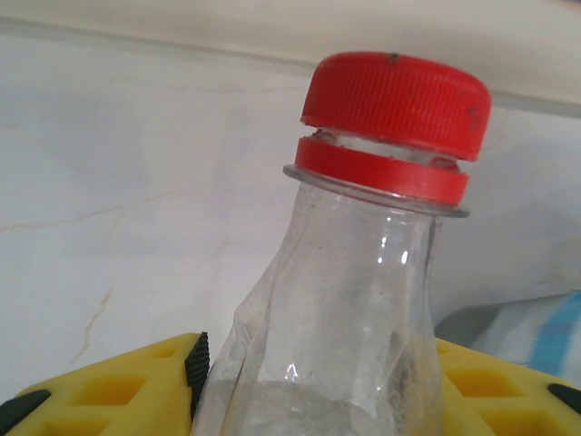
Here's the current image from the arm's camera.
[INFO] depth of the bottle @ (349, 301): 3 inches
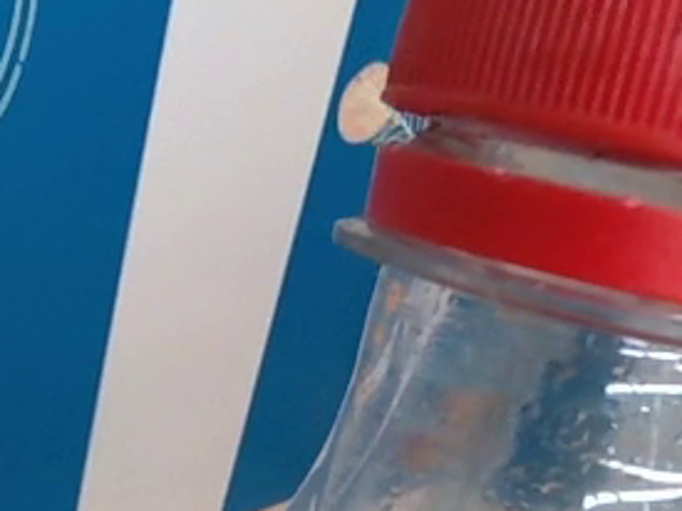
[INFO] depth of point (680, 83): 3 inches
